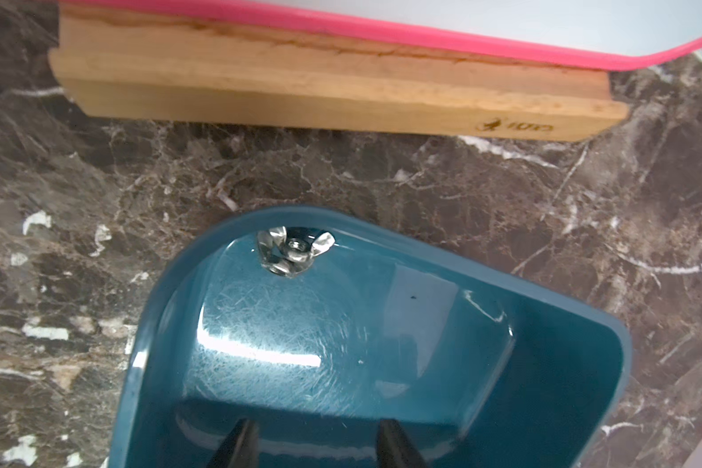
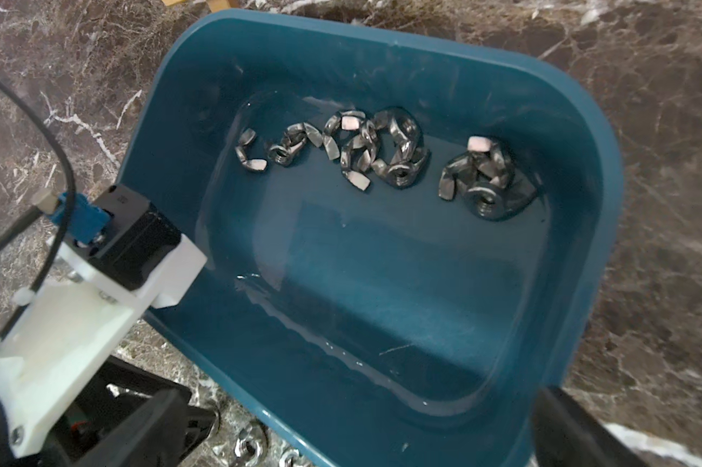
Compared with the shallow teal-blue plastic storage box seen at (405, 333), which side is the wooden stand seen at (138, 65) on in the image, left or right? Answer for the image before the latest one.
left
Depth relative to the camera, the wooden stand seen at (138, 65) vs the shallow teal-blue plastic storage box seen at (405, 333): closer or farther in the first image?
closer
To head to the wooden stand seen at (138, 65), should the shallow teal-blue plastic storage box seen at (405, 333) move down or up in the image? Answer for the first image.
up
